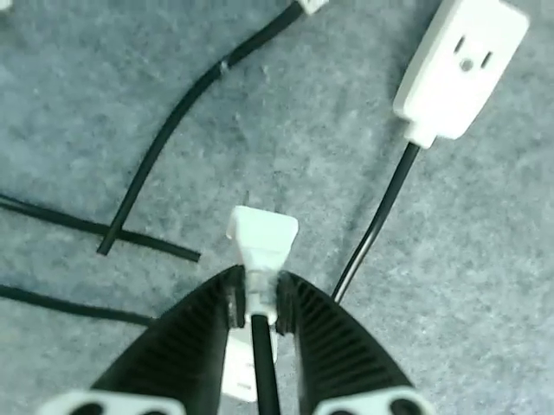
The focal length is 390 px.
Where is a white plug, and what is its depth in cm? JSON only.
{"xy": [473, 36], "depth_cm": 14.0}
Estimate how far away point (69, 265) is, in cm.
18.3
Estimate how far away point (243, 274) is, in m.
0.128
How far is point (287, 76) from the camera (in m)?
0.161
